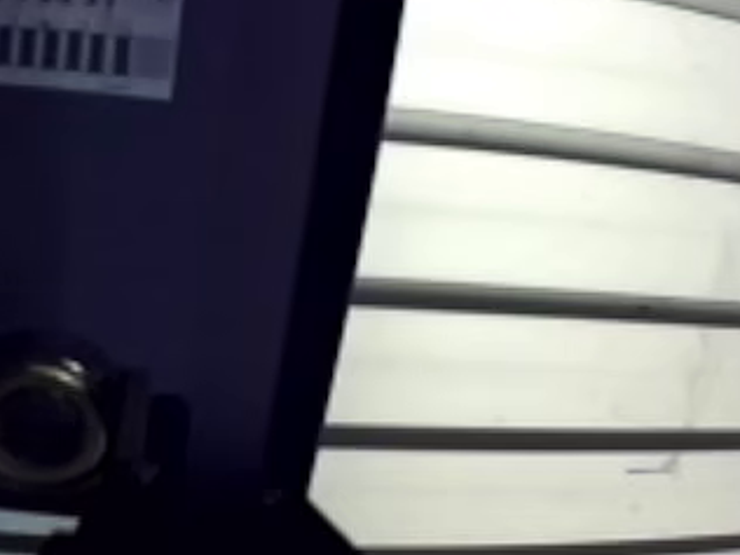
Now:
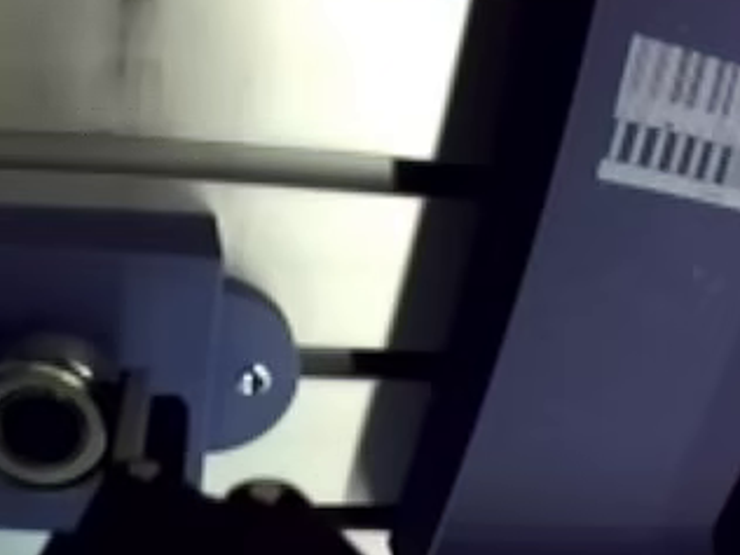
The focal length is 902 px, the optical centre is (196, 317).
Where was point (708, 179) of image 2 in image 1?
[107, 71]
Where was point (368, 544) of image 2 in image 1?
out of view
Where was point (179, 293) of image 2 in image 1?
out of view
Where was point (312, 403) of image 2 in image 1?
out of view
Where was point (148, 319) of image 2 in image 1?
out of view
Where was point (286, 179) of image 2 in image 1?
out of view
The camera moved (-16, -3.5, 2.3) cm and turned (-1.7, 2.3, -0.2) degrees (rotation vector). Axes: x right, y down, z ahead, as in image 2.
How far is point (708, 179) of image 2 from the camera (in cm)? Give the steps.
Same point in image 1: (107, 71)
Lens distortion: too large to triangulate
Depth ≈ 19.7 cm
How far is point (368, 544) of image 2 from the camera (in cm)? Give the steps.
Same point in image 1: out of view, so can't triangulate
Depth ≈ 25.0 cm
